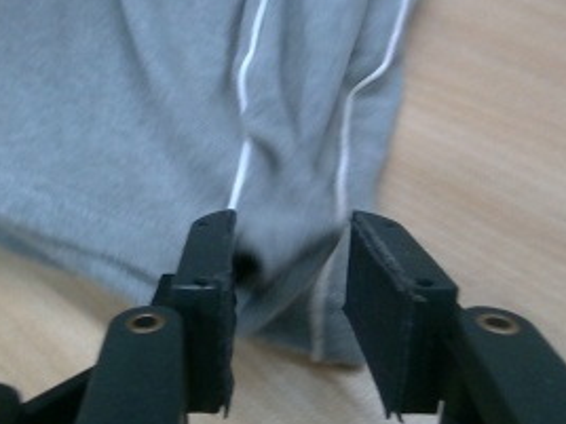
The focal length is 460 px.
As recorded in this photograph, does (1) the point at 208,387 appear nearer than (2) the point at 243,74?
Yes

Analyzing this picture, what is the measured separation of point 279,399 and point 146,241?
0.065 meters

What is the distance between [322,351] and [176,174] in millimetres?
82

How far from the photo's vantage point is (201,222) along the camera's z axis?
100 mm

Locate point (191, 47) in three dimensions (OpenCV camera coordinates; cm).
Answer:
(-4.0, -7.1, 19.7)

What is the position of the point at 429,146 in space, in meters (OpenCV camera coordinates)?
(0.056, -0.025, 0.179)

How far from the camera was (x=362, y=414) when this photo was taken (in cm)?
13.3

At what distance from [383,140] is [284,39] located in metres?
0.061

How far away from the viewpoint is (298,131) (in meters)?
0.175

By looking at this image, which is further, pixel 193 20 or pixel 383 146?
pixel 193 20

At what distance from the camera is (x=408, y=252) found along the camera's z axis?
0.084m

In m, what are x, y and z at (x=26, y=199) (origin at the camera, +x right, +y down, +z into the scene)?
(-0.094, -0.005, 0.161)

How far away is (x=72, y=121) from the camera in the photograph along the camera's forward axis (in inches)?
7.22

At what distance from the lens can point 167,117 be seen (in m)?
0.179

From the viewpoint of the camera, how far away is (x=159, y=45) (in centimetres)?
19.7

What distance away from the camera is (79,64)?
0.654 feet

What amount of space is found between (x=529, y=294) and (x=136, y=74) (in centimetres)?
16.9

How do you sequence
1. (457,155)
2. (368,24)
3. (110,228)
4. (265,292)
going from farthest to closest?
(368,24)
(457,155)
(110,228)
(265,292)

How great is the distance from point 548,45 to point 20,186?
22.7 cm

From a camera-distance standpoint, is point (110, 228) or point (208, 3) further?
point (208, 3)

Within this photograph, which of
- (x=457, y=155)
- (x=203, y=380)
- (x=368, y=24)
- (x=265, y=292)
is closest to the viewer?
(x=203, y=380)

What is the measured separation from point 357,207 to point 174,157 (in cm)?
7.0

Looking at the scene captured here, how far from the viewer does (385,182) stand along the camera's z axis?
17.1 cm
